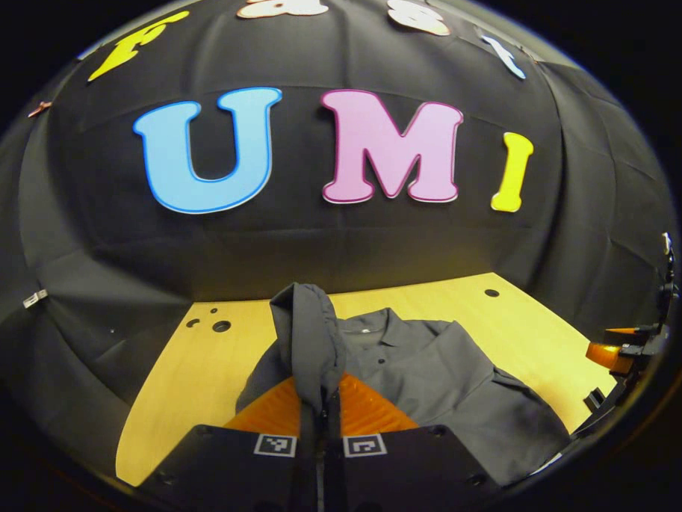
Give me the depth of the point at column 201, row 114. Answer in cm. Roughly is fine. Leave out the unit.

36

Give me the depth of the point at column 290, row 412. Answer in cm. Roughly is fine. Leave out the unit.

8

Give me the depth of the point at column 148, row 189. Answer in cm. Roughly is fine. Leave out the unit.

40

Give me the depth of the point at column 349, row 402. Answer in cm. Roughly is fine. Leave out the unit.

9

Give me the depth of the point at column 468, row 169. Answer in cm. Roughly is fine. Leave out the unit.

55

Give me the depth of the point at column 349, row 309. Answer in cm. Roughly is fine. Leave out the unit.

65

